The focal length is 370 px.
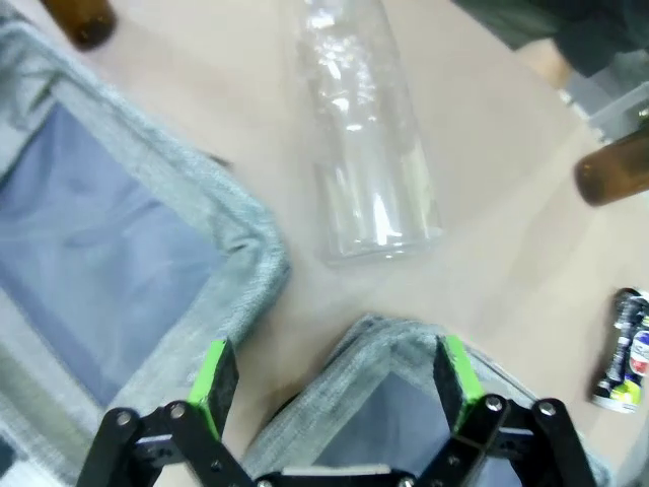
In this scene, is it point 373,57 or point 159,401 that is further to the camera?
point 373,57

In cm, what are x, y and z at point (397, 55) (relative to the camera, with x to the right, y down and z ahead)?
(6.7, -18.2, 30.4)

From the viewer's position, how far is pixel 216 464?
79 mm

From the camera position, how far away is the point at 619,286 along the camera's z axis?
0.31 meters

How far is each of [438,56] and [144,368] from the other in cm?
37.4

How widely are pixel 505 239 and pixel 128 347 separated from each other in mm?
321

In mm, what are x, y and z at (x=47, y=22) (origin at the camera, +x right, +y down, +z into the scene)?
(-318, -261, 270)

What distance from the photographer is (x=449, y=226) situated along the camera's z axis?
0.29 meters

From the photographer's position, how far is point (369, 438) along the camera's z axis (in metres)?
0.25

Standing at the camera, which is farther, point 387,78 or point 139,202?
point 387,78

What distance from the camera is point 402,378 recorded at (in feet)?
0.85

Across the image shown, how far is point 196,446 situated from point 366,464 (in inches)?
8.41

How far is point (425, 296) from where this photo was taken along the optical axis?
0.923 feet

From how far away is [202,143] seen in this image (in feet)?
0.90

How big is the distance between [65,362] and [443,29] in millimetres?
467

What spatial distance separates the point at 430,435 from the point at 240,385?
0.15 metres

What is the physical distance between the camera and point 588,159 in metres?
0.30

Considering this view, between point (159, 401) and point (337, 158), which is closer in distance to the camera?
point (159, 401)

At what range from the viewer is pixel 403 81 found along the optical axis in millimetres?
301

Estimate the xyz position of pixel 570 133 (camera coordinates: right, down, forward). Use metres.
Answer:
(0.265, -0.128, 0.321)

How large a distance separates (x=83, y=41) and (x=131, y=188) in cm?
17.8

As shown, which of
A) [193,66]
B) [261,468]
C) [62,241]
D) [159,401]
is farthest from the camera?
[193,66]

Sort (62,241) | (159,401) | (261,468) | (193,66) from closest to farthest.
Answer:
(261,468), (159,401), (62,241), (193,66)
